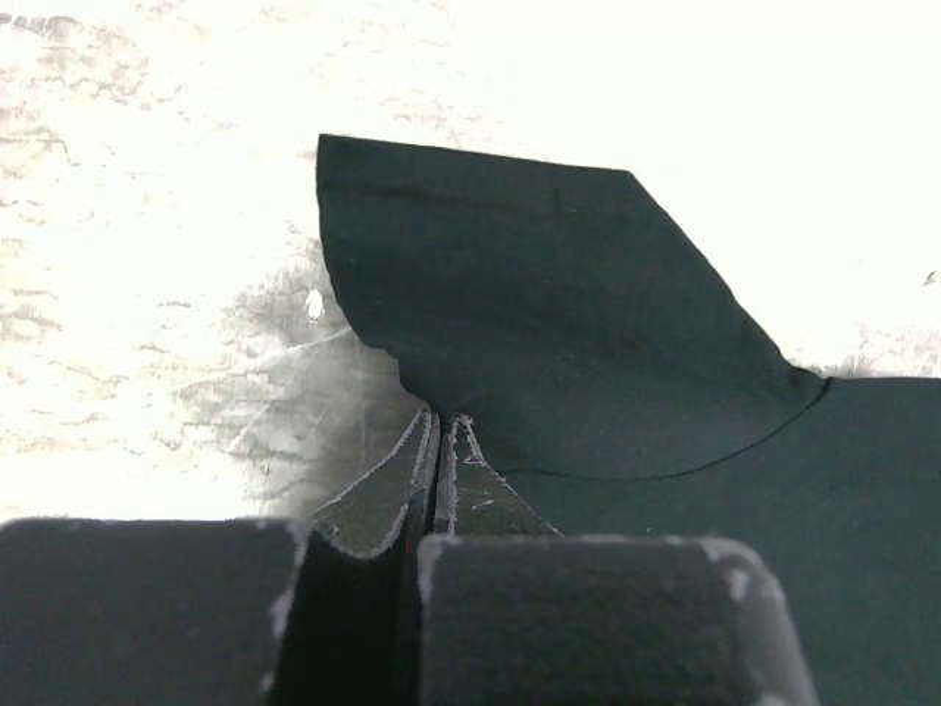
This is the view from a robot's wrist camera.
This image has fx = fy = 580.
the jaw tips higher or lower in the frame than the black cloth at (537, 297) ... lower
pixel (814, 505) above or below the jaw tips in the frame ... below
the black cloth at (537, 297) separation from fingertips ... 5.2 in
